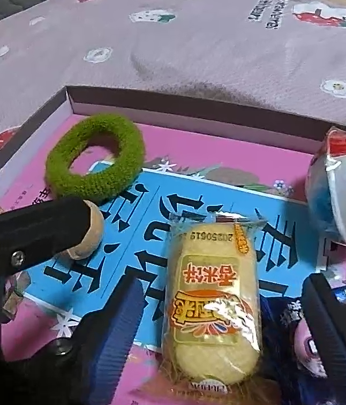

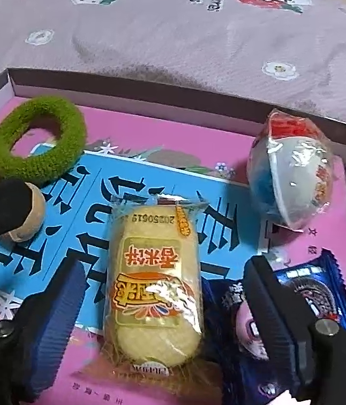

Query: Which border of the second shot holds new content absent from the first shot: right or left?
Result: right
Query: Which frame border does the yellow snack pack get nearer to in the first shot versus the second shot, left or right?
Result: right
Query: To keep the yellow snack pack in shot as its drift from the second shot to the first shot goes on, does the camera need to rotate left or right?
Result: right
